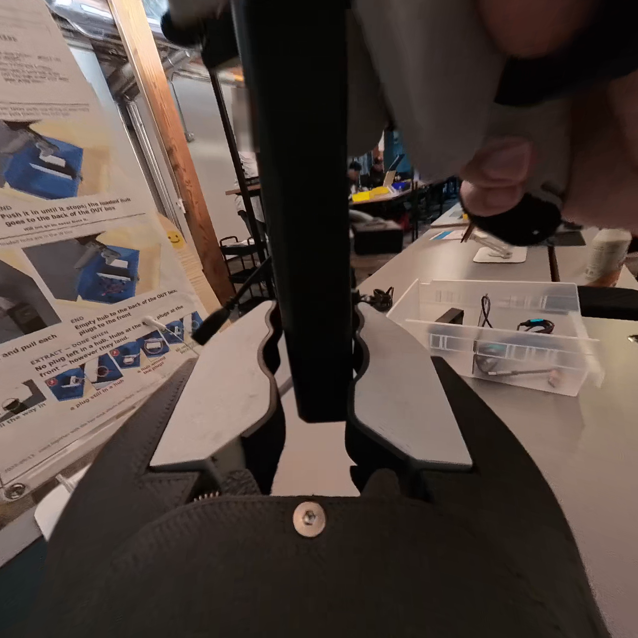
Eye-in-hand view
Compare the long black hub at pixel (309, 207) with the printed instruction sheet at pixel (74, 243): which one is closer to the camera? long black hub
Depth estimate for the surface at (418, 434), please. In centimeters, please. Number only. 6.8
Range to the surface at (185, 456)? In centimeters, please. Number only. 6.3
